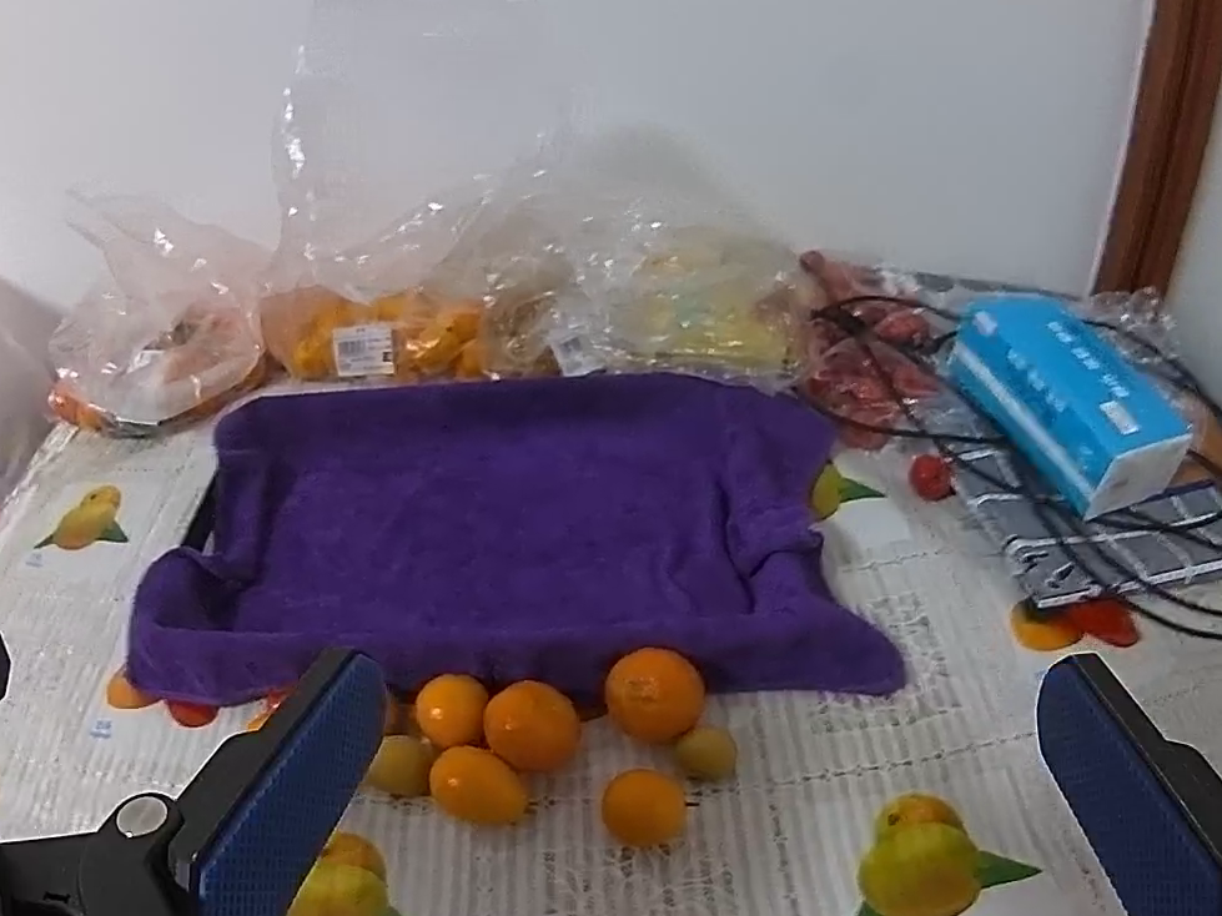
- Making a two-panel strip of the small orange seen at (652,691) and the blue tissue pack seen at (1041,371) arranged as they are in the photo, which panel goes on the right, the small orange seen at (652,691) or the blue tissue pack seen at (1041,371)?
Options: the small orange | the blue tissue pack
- the blue tissue pack
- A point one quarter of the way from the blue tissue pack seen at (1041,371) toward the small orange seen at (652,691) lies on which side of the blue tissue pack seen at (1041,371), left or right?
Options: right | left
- left
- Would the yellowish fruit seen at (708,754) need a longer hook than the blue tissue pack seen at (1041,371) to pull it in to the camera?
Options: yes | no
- no
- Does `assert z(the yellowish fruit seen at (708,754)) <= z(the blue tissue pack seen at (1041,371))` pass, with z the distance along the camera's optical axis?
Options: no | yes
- yes
